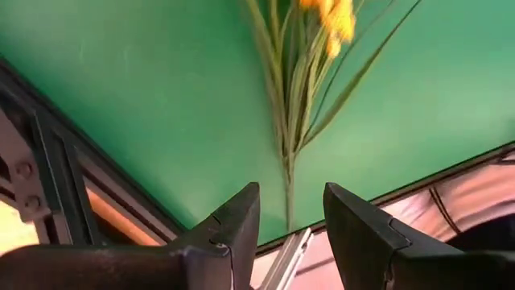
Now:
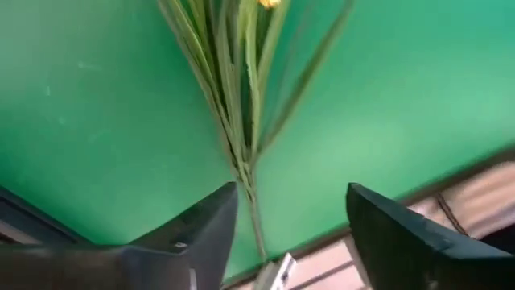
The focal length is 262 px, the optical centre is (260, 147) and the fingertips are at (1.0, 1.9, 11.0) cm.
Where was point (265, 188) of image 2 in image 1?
[301, 172]
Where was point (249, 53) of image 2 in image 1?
[311, 78]
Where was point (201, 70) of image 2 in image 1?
[272, 78]
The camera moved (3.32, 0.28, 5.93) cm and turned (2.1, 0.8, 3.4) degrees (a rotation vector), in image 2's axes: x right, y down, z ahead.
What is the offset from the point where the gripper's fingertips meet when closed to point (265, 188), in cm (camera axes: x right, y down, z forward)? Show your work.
Same point in image 1: (301, 172)
Lens distortion: small
With the camera's turn undone = (301, 172) rotated by (-2.1, -0.8, -3.4) degrees = (299, 179)
Disparity in x = 299 − 265 = 34 px
Pixels from centre = 299 − 260 = 39 px
Depth = (focal length × move right − pixels from centre × move ahead) ÷ disparity = (262 × 3.32 − 39 × 5.93) ÷ 34 = (869.84 − 231.27) ÷ 34 = 638.57 ÷ 34 = 18.8 cm
Right of the camera = (x − centre x) × depth ÷ focal length = (265 − 260) × 18.8 ÷ 262 = 0.4 cm
Down from the camera = (y − centre y) × depth ÷ focal length = (188 − 147) × 18.8 ÷ 262 = 2.9 cm
Offset = (right, down, depth) − fingertips = (0.4, 2.9, 18.8) − (1.0, 1.9, 11.0) = (-0.6, 1.0, 7.8) cm
Between the fingers? no
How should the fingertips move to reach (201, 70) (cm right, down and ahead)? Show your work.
Same point in image 1: (272, 78)
Lens distortion: small
With the camera's turn undone = (272, 78) rotated by (-2.1, -0.8, -3.4) degrees = (264, 88)
Disparity in x = 264 − 201 = 63 px
Pixels from centre = 264 − 260 = 4 px
Depth = (focal length × move right − pixels from centre × move ahead) ÷ disparity = (262 × 3.32 − 4 × 5.93) ÷ 63 = (869.84 − 23.72) ÷ 63 = 846.12 ÷ 63 = 13.4 cm
Right of the camera = (x − centre x) × depth ÷ focal length = (201 − 260) × 13.4 ÷ 262 = -3.0 cm
Down from the camera = (y − centre y) × depth ÷ focal length = (70 − 147) × 13.4 ÷ 262 = -3.9 cm
Offset = (right, down, depth) − fingertips = (-3.0, -3.9, 13.4) − (1.0, 1.9, 11.0) = (-4.0, -5.8, 2.4) cm
Between the fingers? no
